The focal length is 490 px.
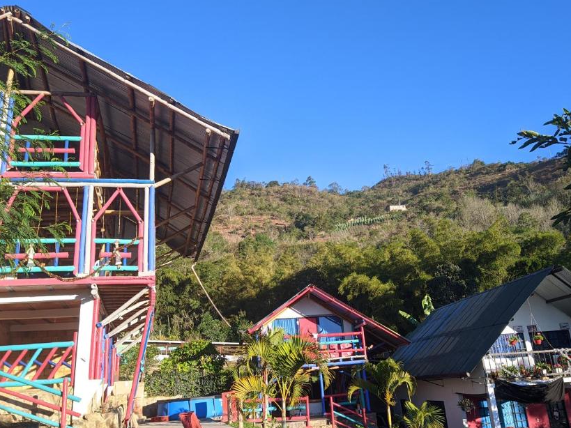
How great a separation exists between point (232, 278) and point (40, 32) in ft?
90.4

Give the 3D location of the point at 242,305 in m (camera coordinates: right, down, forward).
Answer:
(-3.22, 6.84, 36.52)

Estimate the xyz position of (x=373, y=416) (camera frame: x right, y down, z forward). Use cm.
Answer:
(352, 811, 1954)

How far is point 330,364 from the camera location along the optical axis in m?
20.4

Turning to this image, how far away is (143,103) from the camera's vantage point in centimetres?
1305

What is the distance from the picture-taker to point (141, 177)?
667 inches

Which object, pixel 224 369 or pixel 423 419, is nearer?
pixel 423 419

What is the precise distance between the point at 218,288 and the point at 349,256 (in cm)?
1032

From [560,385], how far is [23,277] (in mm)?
15637

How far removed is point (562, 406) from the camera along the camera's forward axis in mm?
17064

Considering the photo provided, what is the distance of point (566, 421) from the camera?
1697cm

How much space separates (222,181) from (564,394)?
13.3 m

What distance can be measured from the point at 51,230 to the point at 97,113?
6487 millimetres

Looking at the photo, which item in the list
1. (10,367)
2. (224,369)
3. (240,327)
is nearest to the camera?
(10,367)

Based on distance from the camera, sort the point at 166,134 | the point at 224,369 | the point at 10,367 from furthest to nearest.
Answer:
the point at 224,369
the point at 166,134
the point at 10,367

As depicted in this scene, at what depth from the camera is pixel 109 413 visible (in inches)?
429

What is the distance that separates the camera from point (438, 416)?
44.8ft

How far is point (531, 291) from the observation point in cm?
1580

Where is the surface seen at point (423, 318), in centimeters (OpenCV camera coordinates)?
(863, 652, 3040)

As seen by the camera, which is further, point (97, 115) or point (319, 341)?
point (319, 341)

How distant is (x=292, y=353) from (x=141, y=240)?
485 centimetres

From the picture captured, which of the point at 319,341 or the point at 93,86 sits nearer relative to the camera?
the point at 93,86

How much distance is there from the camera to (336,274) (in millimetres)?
35144
